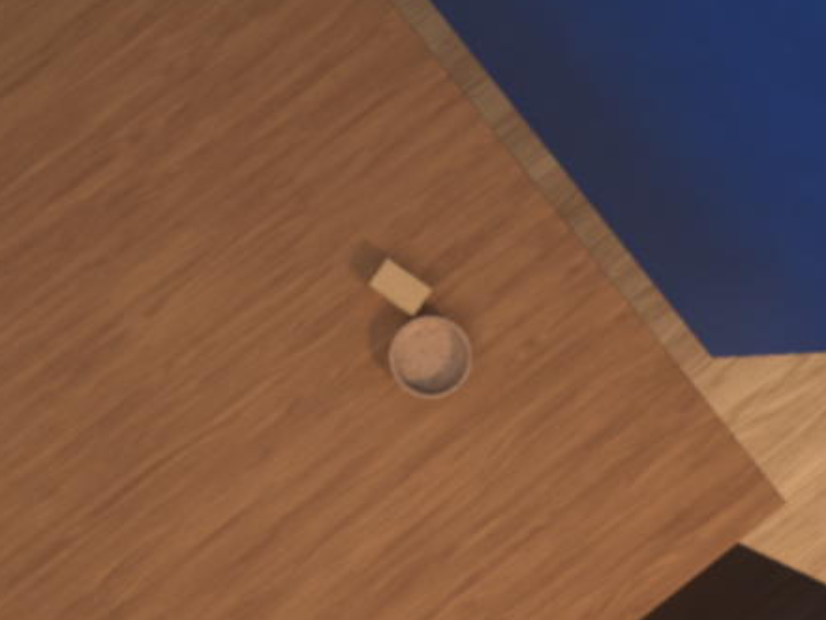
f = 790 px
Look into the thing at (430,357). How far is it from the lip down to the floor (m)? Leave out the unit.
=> 0.017
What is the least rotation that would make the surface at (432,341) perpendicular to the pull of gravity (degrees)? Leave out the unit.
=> 0
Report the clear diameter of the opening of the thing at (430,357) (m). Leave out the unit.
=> 0.081
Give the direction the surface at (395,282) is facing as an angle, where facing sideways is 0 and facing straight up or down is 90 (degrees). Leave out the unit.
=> 90
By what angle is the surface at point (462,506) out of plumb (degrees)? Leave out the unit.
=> 90
